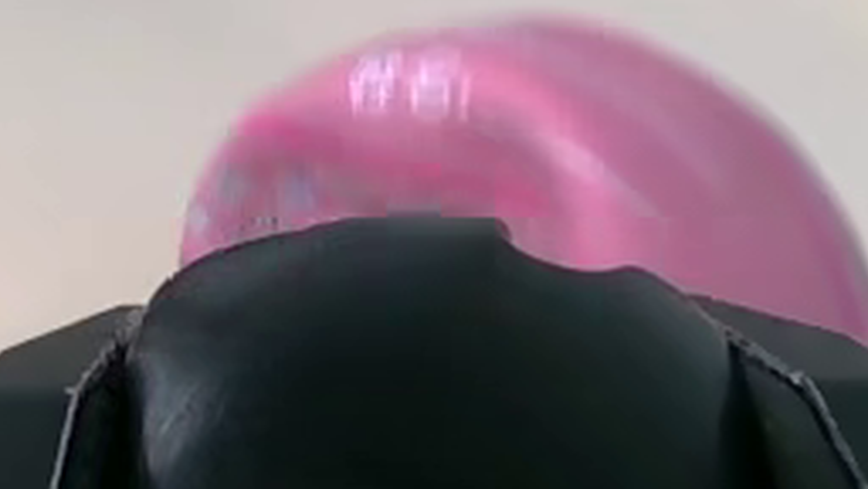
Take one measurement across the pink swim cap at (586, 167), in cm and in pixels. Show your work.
Real span ≈ 14.1 cm
Opposite edges: (240, 123), (832, 199)
Apparent span = √((832 - 240)² + (199 - 123)²) = 597 px
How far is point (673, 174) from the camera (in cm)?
27.2
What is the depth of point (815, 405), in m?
0.07
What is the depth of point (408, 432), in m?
0.07
